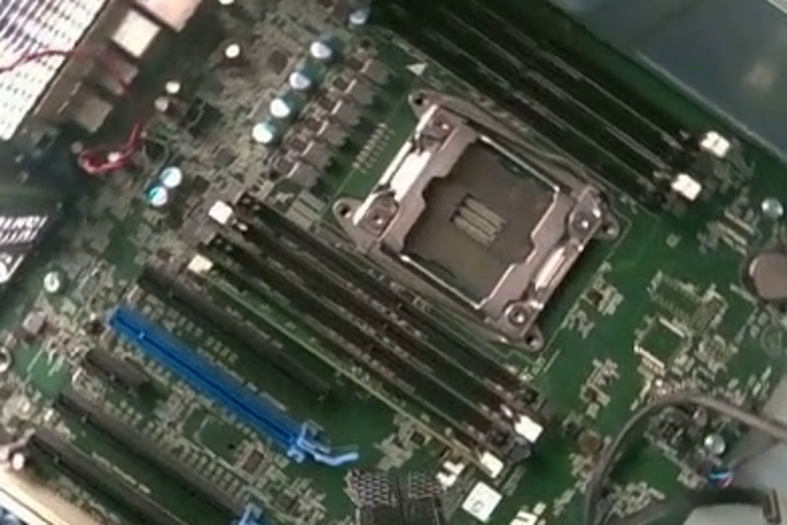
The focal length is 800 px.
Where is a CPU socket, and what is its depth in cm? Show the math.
Pixel: (474, 220)
Edges: (392, 161), (564, 277)
Apparent span = sqrt((564 - 392)**2 + (277 - 161)**2) = 207 px
Physical span ~ 8.5 cm
Distance = focal length * physical span / apparent span = 800 * 8.5 / 207 = 32.9 cm
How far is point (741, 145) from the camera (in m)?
0.33
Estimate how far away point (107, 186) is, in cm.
33.2
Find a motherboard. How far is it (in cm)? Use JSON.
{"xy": [407, 232], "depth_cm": 32.2}
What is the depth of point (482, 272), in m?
0.33
